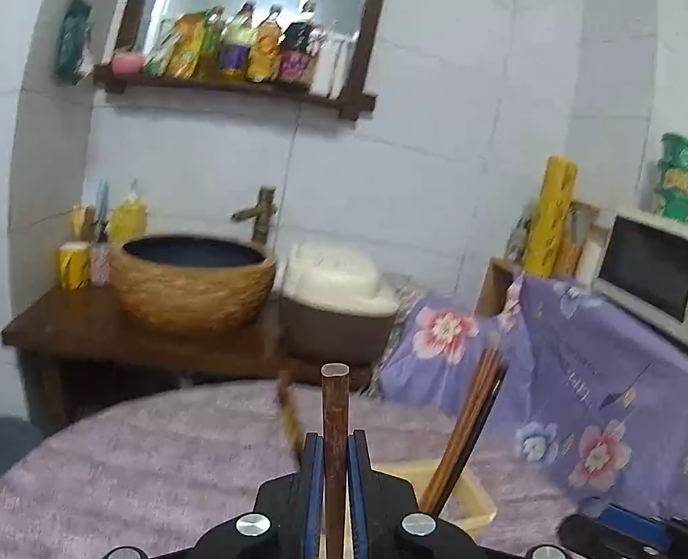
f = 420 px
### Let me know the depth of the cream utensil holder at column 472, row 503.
About 288 millimeters

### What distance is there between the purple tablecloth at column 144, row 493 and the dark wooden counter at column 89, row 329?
About 483 millimeters

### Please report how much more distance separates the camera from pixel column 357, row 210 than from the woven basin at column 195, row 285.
About 475 millimeters

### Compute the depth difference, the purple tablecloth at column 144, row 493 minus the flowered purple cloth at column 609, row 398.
About -357 millimeters

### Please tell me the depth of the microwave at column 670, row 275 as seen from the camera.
About 744 millimeters

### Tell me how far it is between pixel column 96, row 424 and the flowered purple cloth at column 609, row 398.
About 953 millimeters

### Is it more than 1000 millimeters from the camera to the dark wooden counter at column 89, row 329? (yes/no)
No

